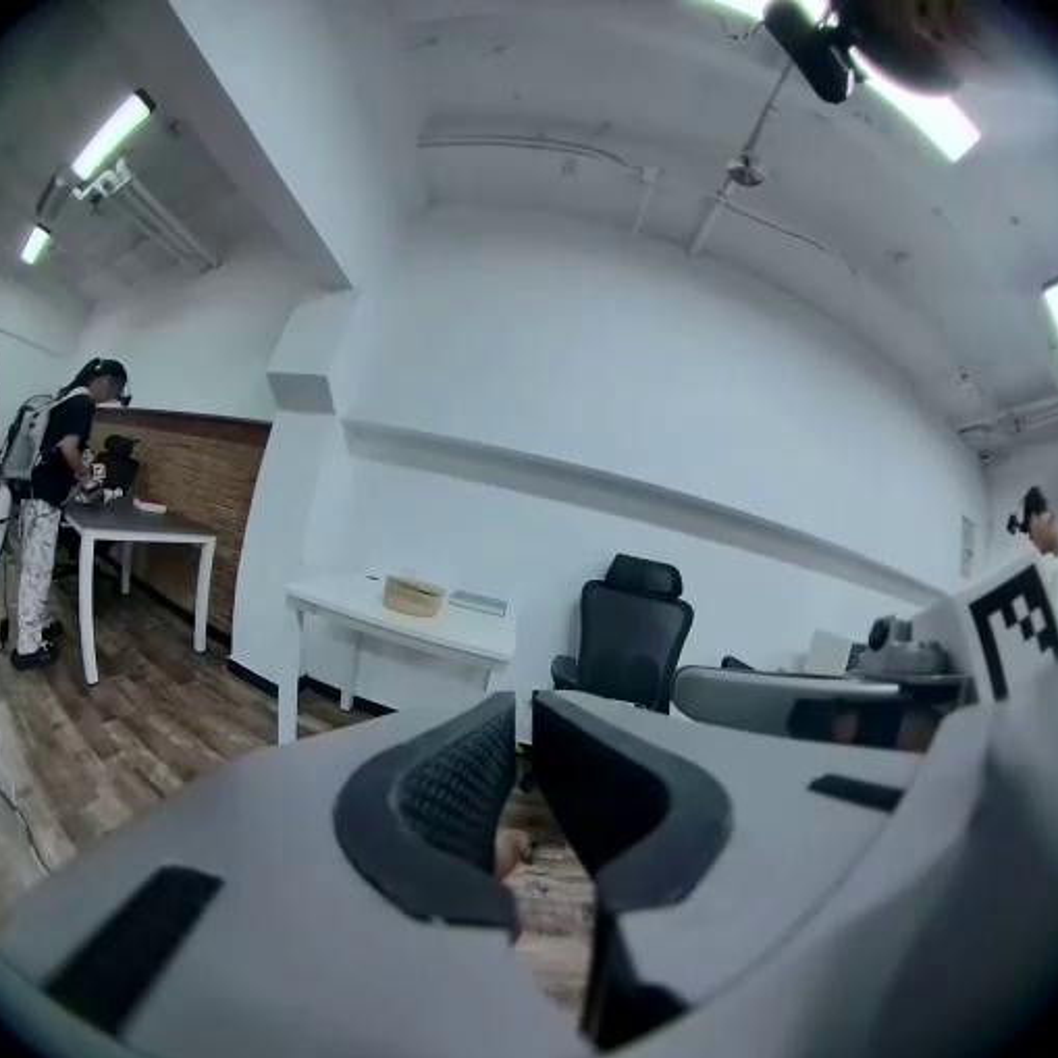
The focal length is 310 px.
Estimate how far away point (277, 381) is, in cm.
126.0
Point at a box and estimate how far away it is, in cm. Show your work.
Position in the image: (410, 595)
Edges: (382, 592), (444, 604)
Apparent size = sqrt((444 - 382)^2 + (604 - 592)^2) = 63 px
Physical size ≈ 21.6 cm
Distance = focal length * physical size / apparent size = 310 * 21.6 / 63 = 106.3 cm
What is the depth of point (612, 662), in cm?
124.6
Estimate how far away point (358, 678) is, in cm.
145.6
